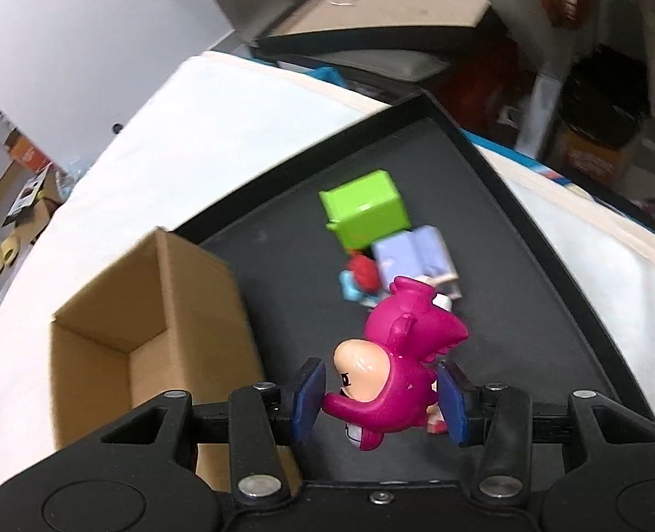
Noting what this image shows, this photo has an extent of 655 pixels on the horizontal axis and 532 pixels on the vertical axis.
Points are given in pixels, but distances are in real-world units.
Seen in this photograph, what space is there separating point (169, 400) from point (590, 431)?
91 millimetres

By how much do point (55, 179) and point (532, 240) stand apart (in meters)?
1.564

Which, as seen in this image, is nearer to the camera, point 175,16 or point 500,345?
point 500,345

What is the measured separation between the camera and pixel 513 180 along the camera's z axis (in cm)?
28.2

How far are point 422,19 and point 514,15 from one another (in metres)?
0.145

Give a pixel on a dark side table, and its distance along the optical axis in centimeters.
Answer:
(386, 10), 49.4 centimeters

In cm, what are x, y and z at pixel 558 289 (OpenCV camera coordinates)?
(14.9, 1.5, 23.5)

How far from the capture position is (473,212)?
0.927 ft

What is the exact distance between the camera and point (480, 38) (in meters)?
0.363

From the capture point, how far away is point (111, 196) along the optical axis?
0.491 m

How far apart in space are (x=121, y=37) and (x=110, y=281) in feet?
4.329

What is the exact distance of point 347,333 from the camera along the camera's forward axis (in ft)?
0.922

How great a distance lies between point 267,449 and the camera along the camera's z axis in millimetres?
69

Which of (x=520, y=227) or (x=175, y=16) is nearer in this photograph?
(x=520, y=227)

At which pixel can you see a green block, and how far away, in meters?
[366,212], 0.265 meters

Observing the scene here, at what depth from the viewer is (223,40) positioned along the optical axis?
1.422 m

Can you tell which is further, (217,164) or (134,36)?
(134,36)

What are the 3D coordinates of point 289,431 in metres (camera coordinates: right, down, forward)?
(-0.010, 0.040, 0.094)

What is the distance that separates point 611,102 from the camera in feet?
1.555

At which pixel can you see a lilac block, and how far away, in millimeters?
[413,257], 242 millimeters

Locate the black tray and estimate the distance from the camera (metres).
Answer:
[535, 258], 0.252 metres
